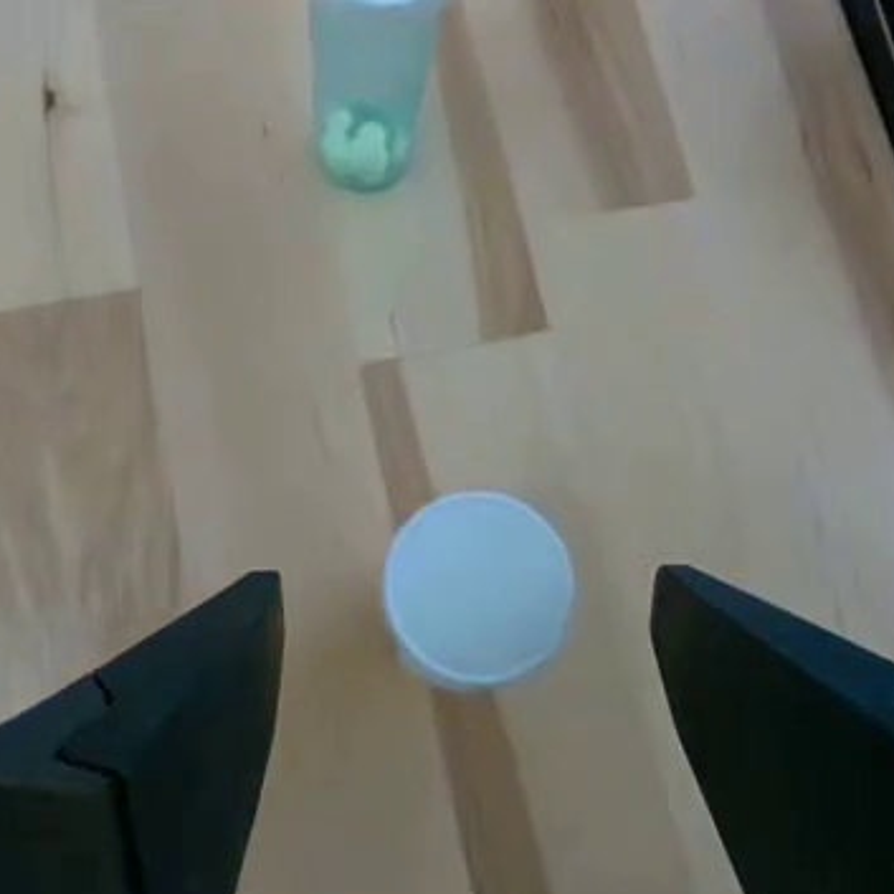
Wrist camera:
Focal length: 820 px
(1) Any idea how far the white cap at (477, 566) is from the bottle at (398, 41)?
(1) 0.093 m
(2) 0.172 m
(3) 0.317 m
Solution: 1
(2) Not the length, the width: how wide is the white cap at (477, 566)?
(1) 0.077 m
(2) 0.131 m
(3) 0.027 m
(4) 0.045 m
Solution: 3
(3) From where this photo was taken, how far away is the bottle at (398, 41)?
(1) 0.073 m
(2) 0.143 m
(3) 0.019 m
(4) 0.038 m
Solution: 2
